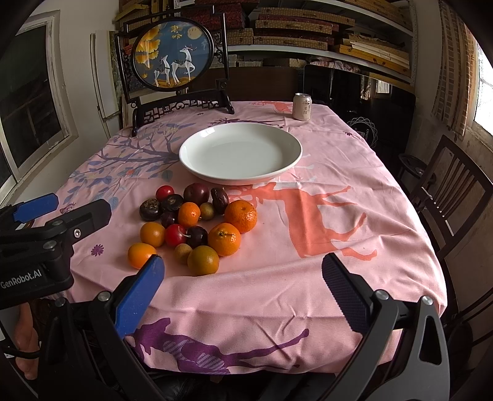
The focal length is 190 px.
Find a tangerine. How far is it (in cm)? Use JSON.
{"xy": [240, 212], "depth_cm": 24.7}
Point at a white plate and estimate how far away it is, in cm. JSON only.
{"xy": [235, 153], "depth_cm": 41.1}
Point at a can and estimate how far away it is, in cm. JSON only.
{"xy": [302, 102], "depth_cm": 55.1}
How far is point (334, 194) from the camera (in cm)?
30.9
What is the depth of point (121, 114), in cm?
133.4
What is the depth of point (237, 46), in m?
1.025
